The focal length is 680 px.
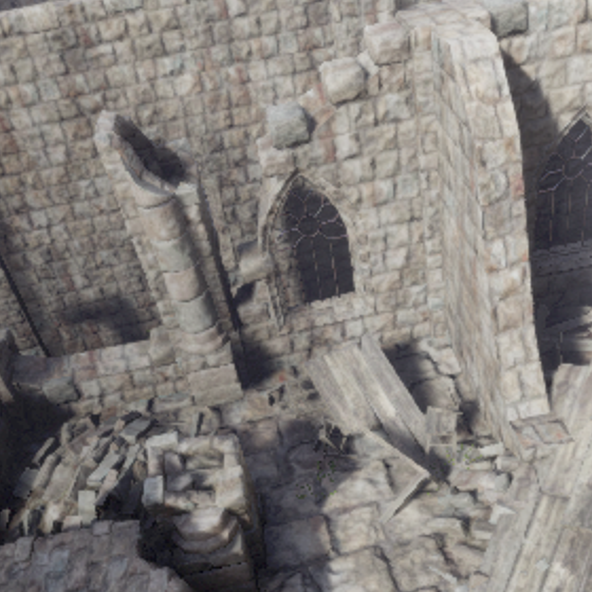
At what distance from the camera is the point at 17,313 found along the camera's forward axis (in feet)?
56.1

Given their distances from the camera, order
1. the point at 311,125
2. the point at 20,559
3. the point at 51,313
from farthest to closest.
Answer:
the point at 51,313 > the point at 311,125 > the point at 20,559

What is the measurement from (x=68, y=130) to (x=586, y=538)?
13059 millimetres

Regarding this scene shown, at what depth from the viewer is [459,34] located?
36.3 ft

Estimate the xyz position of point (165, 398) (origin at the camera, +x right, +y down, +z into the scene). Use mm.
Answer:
(-2760, 2298, 14675)

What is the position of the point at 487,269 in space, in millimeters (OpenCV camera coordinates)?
(3014, -346, 10630)

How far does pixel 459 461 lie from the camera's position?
37.8 feet

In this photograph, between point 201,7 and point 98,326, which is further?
point 98,326

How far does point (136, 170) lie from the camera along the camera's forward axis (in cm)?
1218

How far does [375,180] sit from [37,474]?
28.0 feet

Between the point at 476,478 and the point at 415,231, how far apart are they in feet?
16.8

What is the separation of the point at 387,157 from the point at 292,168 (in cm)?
174

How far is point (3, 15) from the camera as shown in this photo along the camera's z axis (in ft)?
48.7

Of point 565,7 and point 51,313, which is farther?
point 51,313

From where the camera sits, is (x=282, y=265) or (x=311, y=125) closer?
(x=311, y=125)

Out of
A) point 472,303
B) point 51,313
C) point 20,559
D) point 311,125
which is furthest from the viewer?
point 51,313

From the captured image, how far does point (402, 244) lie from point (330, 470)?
475 cm

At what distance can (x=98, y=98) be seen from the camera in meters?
15.5

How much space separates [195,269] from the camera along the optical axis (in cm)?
1296

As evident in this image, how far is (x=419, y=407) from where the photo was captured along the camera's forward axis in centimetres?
1295

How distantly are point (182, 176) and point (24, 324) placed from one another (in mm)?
6661

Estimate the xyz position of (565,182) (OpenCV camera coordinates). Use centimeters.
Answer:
(702, -278, 1790)

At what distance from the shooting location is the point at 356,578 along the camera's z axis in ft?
32.2
